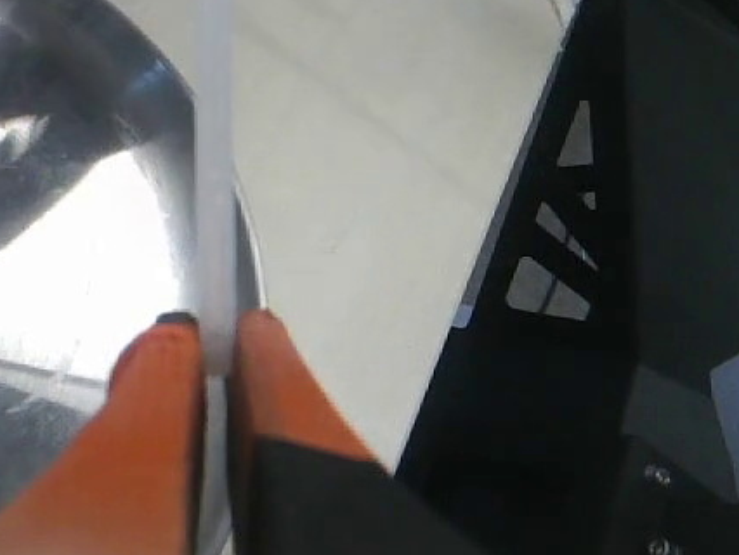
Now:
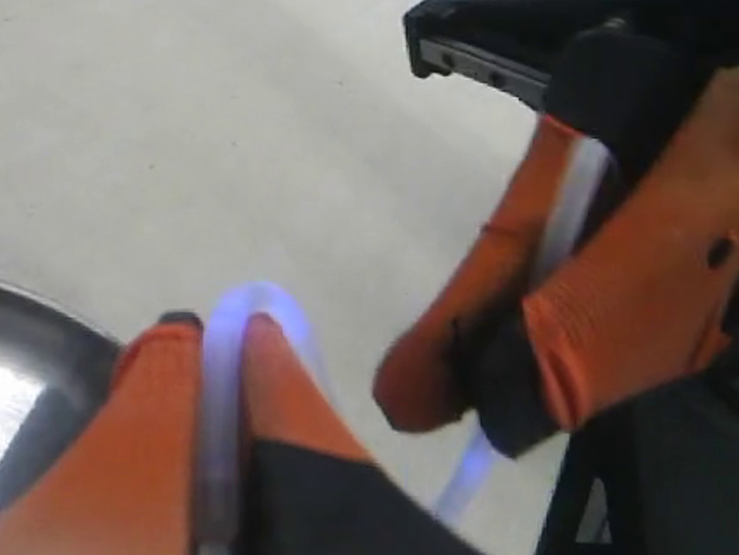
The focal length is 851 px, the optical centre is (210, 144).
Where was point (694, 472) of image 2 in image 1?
[684, 84]
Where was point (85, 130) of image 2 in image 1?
out of view
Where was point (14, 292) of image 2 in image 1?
out of view
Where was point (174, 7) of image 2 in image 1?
out of view
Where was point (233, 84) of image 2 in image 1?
out of view
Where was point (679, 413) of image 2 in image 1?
[674, 25]
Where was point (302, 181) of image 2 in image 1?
out of view
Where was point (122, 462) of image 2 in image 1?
on the gripper
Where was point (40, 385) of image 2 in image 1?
out of view
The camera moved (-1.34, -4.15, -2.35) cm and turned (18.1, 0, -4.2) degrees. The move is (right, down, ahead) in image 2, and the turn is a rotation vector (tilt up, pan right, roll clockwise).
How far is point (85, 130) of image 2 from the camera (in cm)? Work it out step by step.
Match in image 1: out of view, so can't triangulate
Depth by eye ≈ 35.5 cm
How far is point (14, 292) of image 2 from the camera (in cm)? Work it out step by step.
Match in image 1: out of view, so can't triangulate
Depth by eye ≈ 29.5 cm
